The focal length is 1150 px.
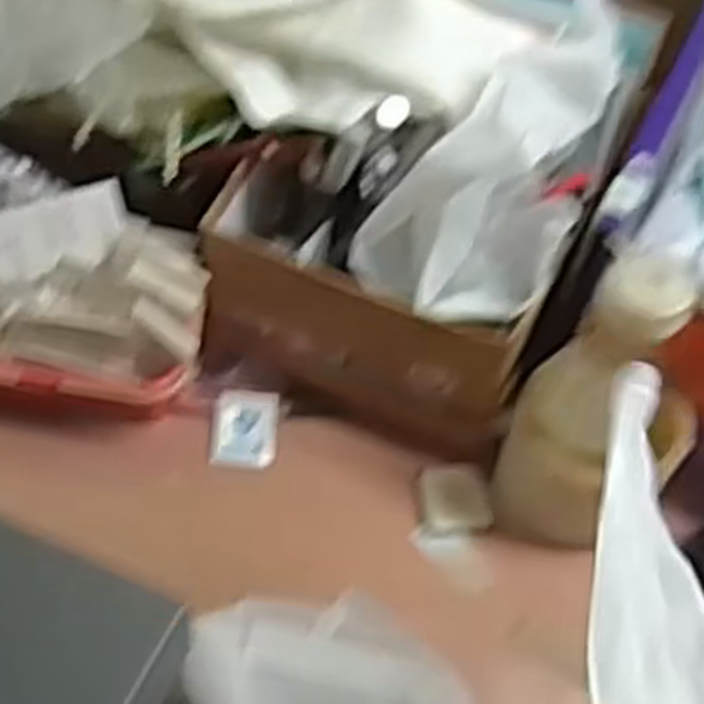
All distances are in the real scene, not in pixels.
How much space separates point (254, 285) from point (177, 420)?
0.328 feet

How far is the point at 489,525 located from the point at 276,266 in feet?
0.626

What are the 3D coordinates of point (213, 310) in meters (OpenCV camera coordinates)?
(-0.083, -0.024, 0.676)

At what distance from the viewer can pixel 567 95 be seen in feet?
2.081

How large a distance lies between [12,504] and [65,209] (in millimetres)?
172

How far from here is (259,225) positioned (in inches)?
29.19

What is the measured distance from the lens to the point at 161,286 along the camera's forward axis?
632 millimetres

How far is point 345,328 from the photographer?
658 millimetres

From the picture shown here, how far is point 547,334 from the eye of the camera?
648mm

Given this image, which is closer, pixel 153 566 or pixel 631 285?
pixel 631 285

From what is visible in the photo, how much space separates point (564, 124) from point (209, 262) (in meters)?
0.208

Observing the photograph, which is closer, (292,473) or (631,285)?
(631,285)

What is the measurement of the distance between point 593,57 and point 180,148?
0.229 m

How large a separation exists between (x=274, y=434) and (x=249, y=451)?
0.76 inches

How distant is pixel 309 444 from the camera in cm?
69.9

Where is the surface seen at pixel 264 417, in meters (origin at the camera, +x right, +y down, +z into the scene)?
(-0.053, 0.040, 0.688)

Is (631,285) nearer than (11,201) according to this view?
Yes

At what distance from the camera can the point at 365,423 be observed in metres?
0.694

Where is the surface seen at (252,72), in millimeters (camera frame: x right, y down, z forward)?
(-60, -162, 681)

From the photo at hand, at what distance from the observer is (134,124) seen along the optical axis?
0.644 m

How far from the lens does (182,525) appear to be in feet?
2.236
